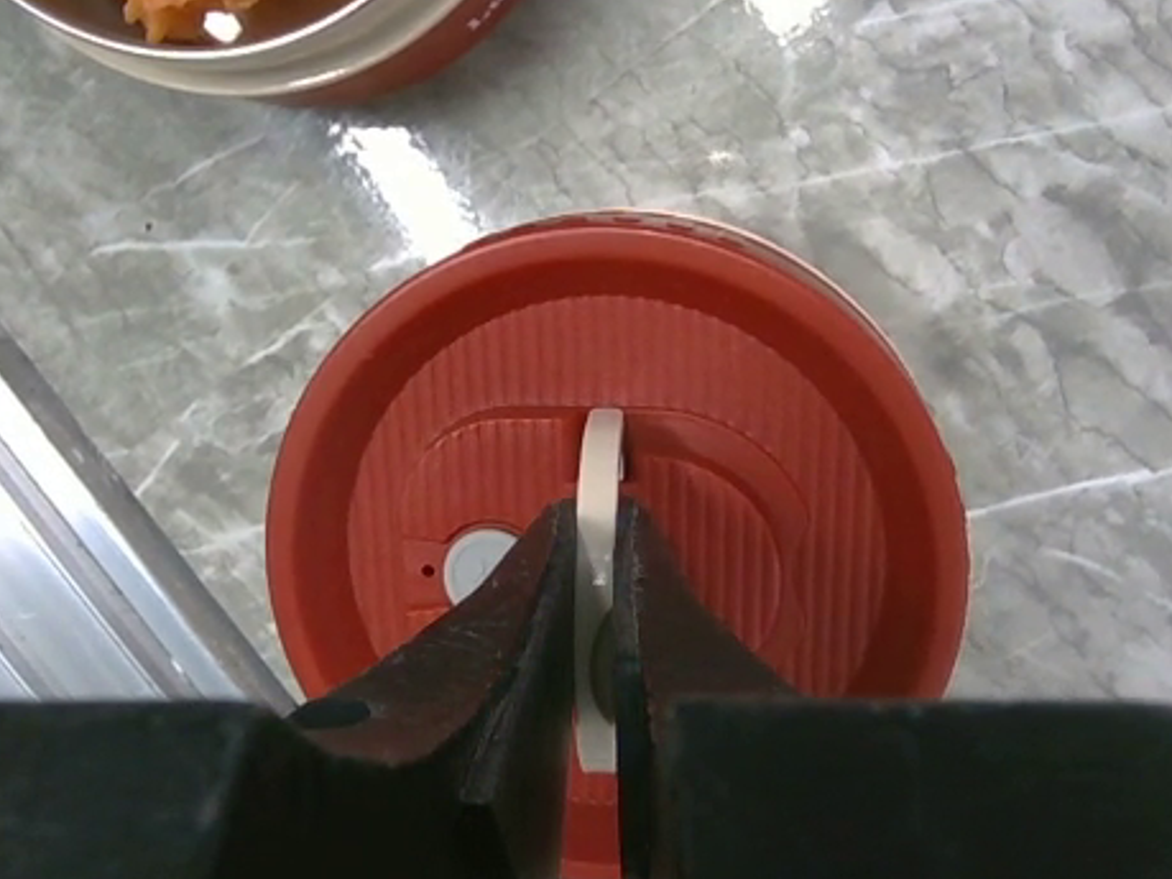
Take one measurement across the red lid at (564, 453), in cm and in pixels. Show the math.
True size ≈ 10.5 cm
Edge pixels: (279, 452), (946, 455)
Size in the image = √((946 − 279)² + (455 − 452)²) = 667 px
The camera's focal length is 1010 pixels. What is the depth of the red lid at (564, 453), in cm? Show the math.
Depth = focal length × true size / size in the image = 1010 × 10.5 / 667 = 15.9 cm
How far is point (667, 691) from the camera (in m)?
0.08
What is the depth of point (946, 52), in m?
0.20
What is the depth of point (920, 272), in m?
0.21
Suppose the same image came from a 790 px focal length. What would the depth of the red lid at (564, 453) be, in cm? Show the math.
Depth = focal length × true size / size in the image = 790 × 10.5 / 667 = 12.4 cm
